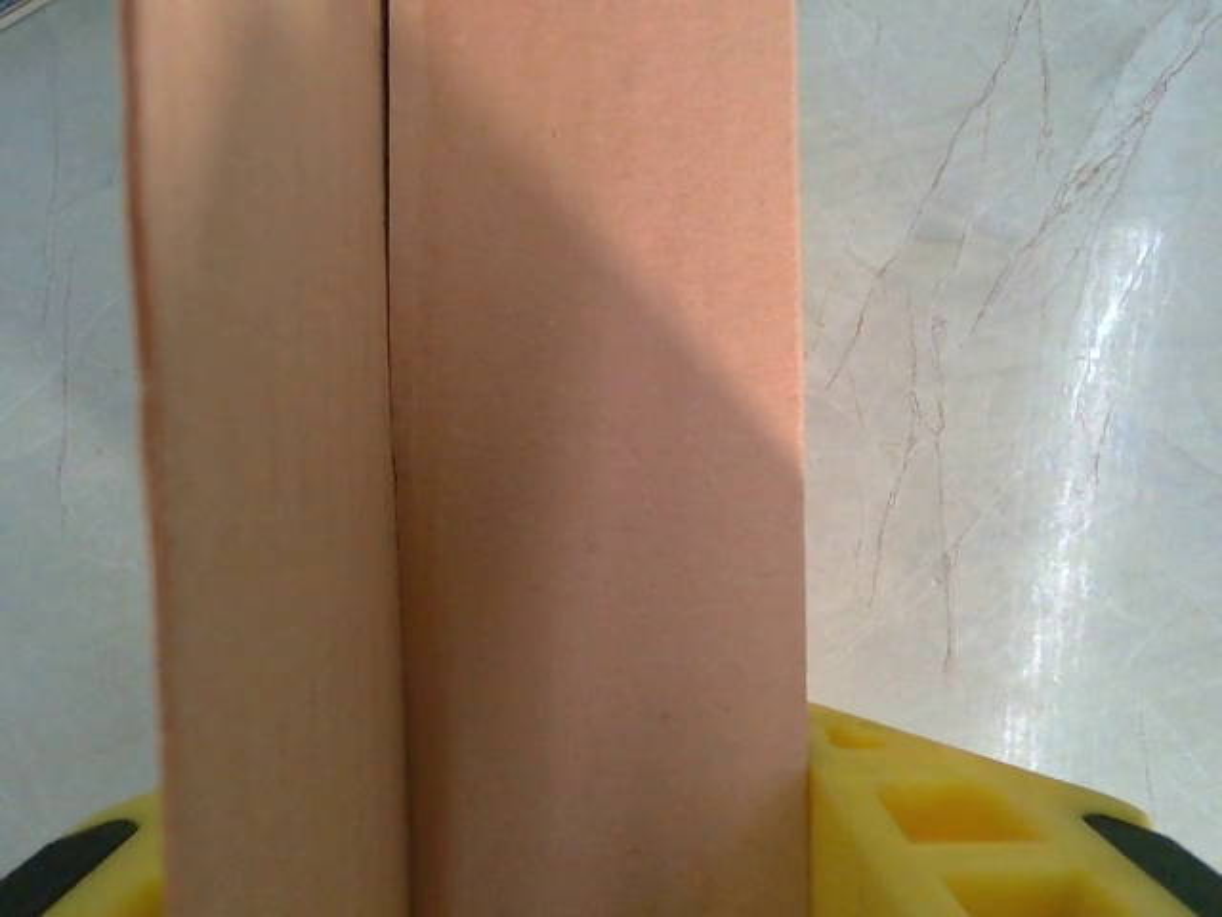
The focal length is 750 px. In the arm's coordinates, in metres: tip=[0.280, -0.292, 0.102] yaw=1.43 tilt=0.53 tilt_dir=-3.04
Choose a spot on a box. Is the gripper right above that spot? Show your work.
Box: at (575, 461)
Going straight down, the gripper lands at: (606, 744)
Offset right in the picture ≈ 0.001 m
Offset up in the picture ≈ 0.035 m
Picture right, in the arm's axes = (cos(yaw), sin(yaw)) = (cos(1.43), sin(1.43)) = (0.140, 0.990)
Picture up, in the arm's axes = (-sin(yaw), cos(yaw)) = (-0.990, 0.140)
Move = offset right × picture right + offset up × picture up = 0.001 × (0.140, 0.990) + 0.035 × (-0.990, 0.140) = (-0.035, 0.006) m
New position = tip + move = (0.280, -0.292) + (-0.035, 0.006) = (0.245, -0.286) m
Distance to move = √((-0.035)² + 0.006²) = 0.036 m
Lined up (within 0.02 m)? 0.036 ≥ 0.02, so no
